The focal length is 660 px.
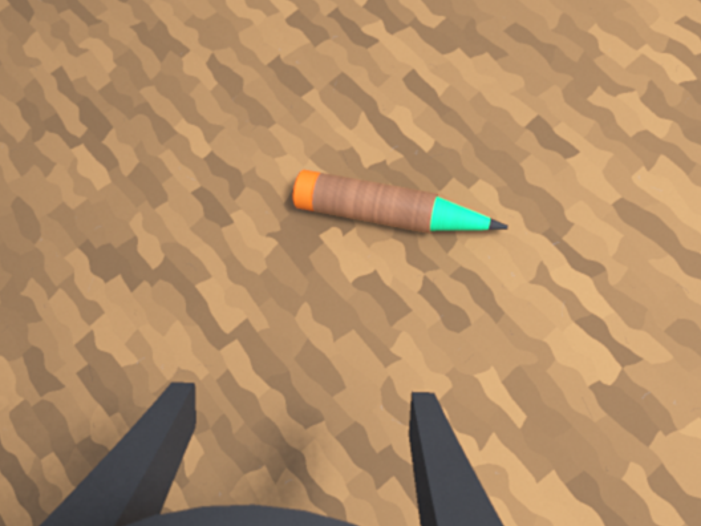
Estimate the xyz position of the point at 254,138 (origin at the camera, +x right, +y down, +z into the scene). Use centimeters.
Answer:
(-4.7, -6.1, 31.9)

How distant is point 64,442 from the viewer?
0.29 meters

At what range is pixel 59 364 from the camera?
0.30 m

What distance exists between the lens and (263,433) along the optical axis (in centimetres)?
27.7

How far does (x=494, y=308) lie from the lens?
28.0 centimetres

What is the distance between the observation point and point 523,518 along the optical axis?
255 millimetres

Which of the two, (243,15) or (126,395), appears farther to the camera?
(243,15)

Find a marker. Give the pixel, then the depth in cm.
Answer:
(385,203), 28.2 cm

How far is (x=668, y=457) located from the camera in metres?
0.26

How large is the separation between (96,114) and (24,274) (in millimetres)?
88

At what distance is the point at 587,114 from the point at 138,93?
0.22 m

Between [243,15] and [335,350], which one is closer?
[335,350]

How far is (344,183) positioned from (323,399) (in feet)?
0.30

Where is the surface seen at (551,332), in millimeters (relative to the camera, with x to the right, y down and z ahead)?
(83, 29, 274)

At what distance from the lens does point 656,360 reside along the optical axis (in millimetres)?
266

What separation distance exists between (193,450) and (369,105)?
17.6 centimetres

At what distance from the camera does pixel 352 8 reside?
33.4cm
